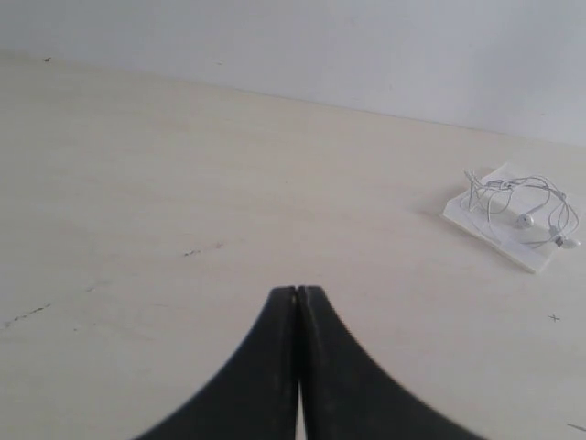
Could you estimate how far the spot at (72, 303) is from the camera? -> ~311 mm
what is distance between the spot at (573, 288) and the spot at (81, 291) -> ~435 mm
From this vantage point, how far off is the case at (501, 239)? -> ~479 mm
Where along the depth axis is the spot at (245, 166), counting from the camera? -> ~498 mm
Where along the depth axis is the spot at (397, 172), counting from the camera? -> ~555 mm
